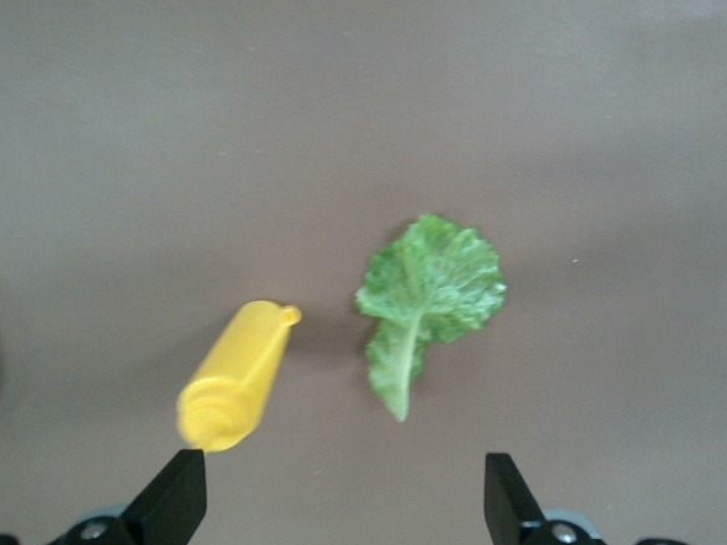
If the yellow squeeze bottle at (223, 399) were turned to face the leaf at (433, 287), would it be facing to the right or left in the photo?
Right.
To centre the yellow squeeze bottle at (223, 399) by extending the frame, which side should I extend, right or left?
Left.
